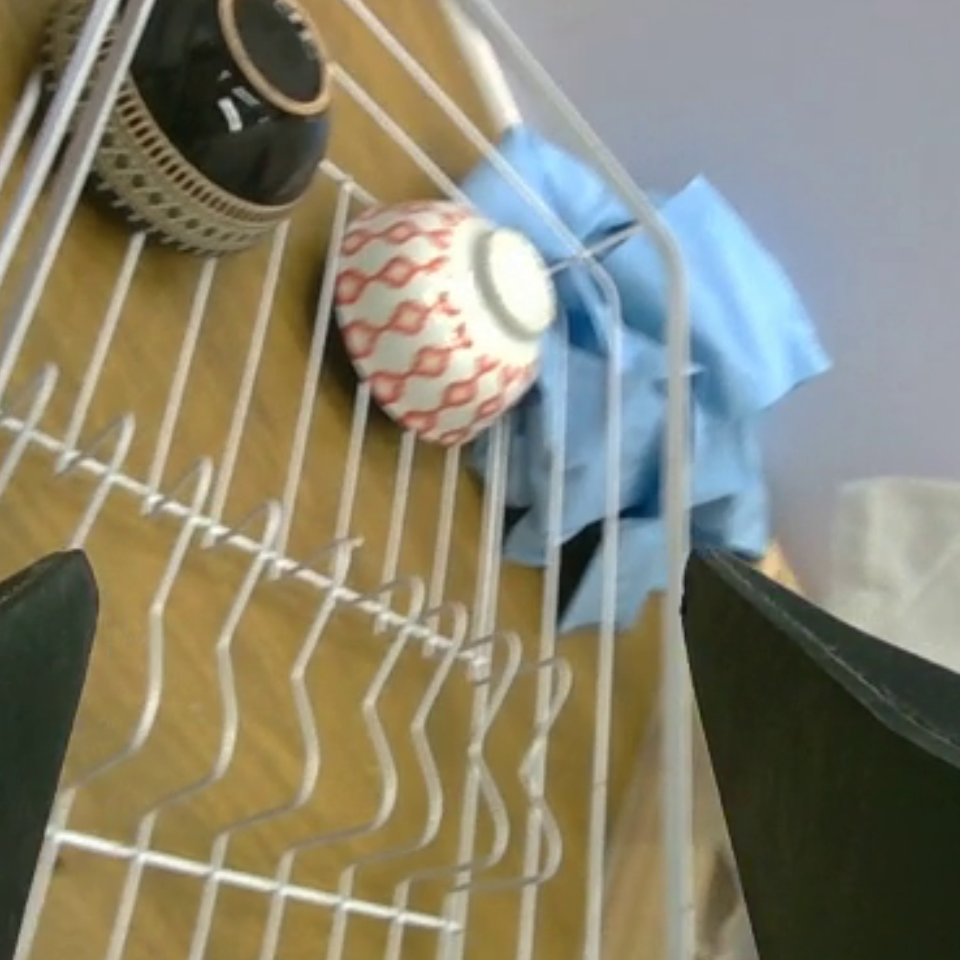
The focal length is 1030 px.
Tapping the dish rack at pixel (323, 844) on its right edge sends it which way, away from the centre or toward the centre of the image?
=> away from the centre
If this picture were projected onto a translucent screen, which side would the dish rack at pixel (323, 844) be on for someone watching from behind it: left or right?
=> right
